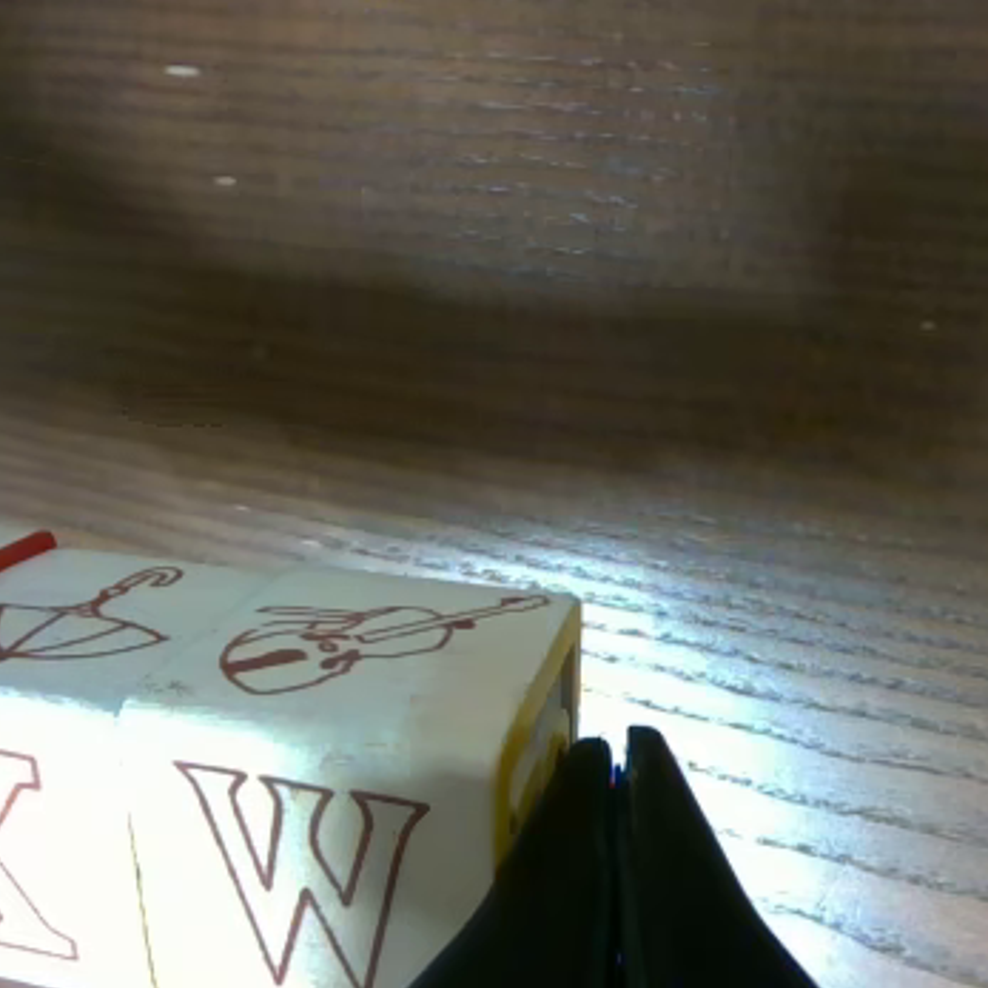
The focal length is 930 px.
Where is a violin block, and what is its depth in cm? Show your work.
Position in the image: (348, 736)
Edge pixels: (126, 781), (545, 781)
Size in the image = 545 - 126 = 419 px
True size ≈ 3.7 cm
Distance from the camera = focal length · true size / size in the image = 930 · 3.7 / 419 = 8.2 cm
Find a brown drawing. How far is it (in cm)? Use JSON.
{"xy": [12, 633], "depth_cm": 9.2}
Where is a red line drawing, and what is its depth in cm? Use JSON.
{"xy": [297, 650], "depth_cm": 9.0}
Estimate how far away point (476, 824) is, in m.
0.076
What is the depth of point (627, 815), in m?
0.075
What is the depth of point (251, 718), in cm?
7.9
